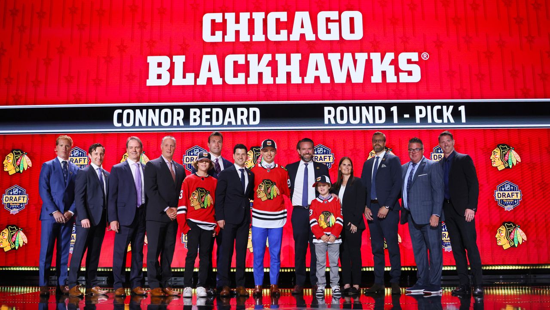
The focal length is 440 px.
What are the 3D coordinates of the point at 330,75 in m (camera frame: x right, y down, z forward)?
(0.76, -1.08, 5.93)

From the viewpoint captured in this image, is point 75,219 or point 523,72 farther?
point 523,72

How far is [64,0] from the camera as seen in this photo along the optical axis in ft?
20.4

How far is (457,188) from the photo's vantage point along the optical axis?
433 centimetres

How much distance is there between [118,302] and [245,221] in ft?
4.42

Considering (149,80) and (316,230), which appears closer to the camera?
(316,230)

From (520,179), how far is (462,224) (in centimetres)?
196

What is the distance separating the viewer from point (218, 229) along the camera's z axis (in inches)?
170

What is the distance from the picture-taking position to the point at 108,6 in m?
6.18

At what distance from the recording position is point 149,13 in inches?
242

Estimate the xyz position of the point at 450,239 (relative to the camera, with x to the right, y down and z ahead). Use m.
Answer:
(1.77, 0.85, 4.41)

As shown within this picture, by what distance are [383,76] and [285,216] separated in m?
2.68

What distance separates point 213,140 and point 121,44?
249 cm

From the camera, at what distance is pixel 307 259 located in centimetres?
576

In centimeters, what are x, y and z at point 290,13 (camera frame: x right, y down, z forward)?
(21, -197, 612)

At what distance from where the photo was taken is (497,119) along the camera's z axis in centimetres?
574

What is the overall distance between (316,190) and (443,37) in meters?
3.19

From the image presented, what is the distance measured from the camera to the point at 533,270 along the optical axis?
5578 mm

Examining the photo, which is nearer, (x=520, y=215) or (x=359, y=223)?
(x=359, y=223)

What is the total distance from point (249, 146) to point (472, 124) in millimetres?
2934

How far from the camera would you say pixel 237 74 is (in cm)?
596
